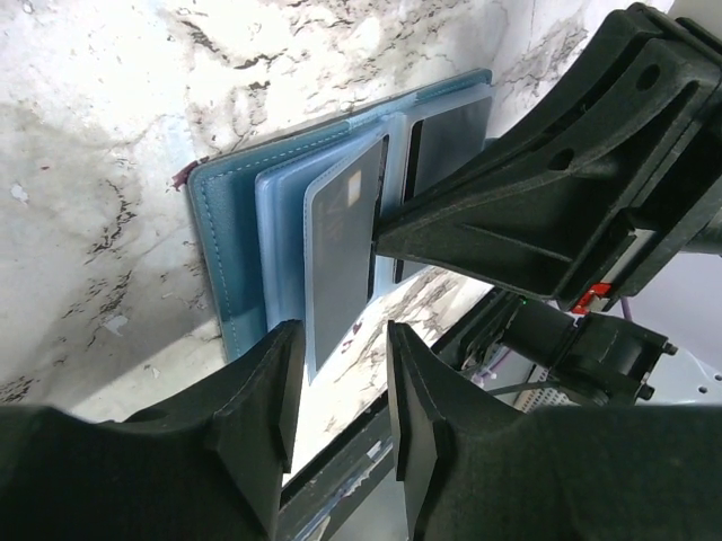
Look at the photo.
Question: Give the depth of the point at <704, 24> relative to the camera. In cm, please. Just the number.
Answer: 14.7

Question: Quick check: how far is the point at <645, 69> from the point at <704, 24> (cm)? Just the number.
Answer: 3.8

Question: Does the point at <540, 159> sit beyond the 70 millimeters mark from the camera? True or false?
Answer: True.

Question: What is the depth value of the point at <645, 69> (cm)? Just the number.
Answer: 13.3

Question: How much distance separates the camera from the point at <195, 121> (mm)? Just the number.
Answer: 113

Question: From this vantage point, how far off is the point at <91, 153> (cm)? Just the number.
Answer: 9.8

